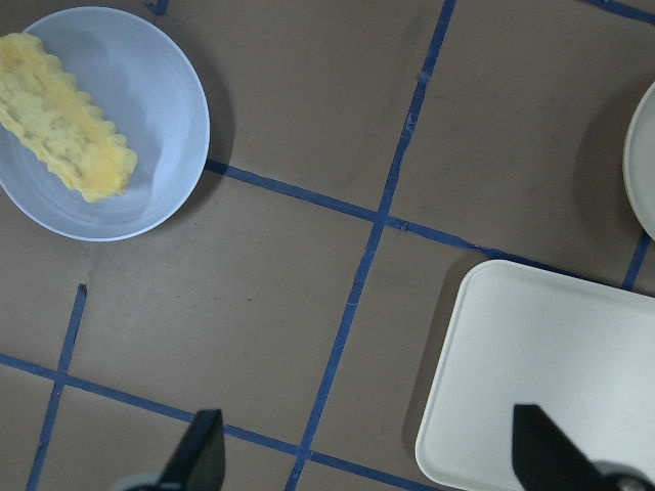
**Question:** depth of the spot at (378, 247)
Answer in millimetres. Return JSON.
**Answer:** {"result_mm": 441}

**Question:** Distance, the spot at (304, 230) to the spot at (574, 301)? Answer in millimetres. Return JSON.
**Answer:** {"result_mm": 259}

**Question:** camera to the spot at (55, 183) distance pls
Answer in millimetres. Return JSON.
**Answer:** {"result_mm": 435}

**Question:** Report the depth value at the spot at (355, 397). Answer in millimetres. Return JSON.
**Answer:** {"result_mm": 455}

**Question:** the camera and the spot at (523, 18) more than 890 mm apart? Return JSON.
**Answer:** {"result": false}

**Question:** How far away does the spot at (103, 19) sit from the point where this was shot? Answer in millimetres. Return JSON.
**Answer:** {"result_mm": 407}

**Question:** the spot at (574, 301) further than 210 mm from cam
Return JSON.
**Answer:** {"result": true}

